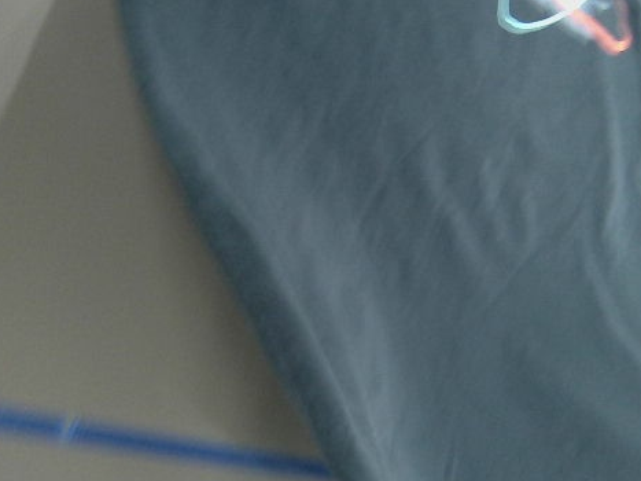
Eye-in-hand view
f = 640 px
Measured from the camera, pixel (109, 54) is 0.300 m away.
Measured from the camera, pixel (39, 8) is 0.285 m away.
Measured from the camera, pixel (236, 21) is 0.340 m away.
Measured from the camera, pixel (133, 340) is 0.302 m away.
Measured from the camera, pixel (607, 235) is 0.501 m away.
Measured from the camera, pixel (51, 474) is 0.283 m away.
